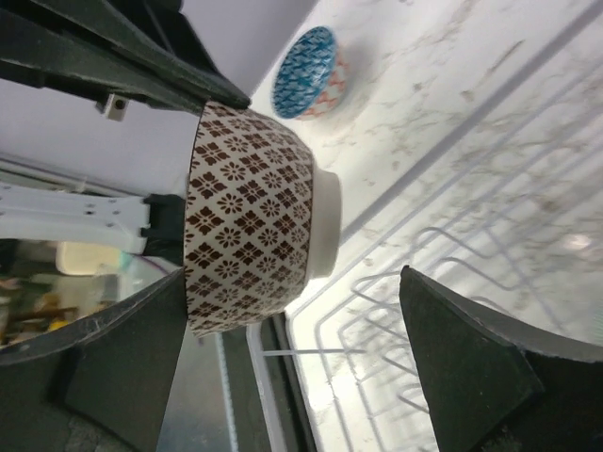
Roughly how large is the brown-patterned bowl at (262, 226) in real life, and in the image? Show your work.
Real span ≈ 9.0 cm
Edge pixels: (256, 321), (270, 118)
Span in pixels = √((270 - 256)² + (321 - 118)²) = 203 px
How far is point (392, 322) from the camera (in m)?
0.346
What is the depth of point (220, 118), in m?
0.145
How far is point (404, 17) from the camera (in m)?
0.419
